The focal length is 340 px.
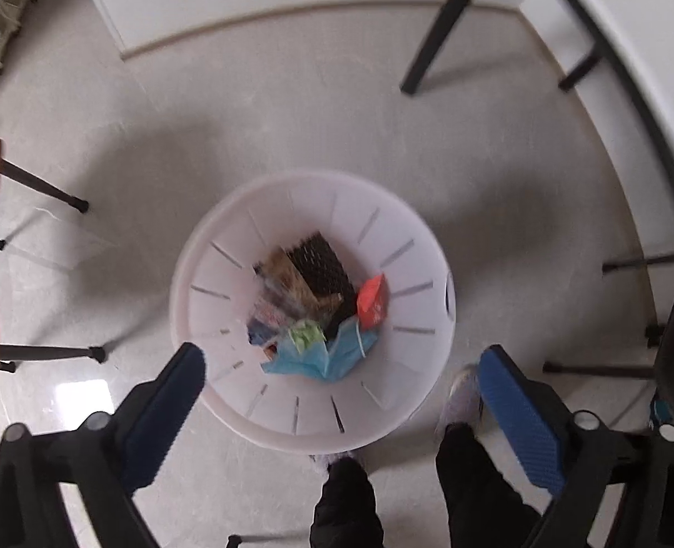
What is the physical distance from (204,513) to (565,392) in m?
1.096

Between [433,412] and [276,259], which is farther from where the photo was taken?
[433,412]

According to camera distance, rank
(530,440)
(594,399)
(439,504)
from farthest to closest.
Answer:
(594,399)
(439,504)
(530,440)

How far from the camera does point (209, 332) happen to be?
0.323m

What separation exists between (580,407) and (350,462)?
2.524 ft

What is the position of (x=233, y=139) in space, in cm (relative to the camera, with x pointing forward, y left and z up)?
(85.8, 28.5, 36.5)

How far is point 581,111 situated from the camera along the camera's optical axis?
1.020 metres

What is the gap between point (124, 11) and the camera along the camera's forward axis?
0.671m

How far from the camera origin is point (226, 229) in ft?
0.998

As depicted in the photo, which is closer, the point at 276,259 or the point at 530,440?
the point at 530,440

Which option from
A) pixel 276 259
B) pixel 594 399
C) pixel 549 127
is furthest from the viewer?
pixel 549 127

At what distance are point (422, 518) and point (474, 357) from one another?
0.482 m

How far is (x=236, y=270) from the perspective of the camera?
1.186 ft

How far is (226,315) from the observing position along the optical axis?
364 millimetres

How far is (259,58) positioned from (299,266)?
86.8 centimetres

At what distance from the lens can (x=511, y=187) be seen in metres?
0.917

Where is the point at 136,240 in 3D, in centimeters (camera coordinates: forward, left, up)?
(79.2, 52.9, 8.3)

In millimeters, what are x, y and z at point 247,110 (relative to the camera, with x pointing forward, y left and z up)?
(876, 257, 465)

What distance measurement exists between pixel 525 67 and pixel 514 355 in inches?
42.72

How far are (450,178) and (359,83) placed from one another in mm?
401

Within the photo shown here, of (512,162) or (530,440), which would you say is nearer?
(530,440)

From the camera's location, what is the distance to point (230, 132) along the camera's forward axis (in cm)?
86.0

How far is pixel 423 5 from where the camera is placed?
1011 mm
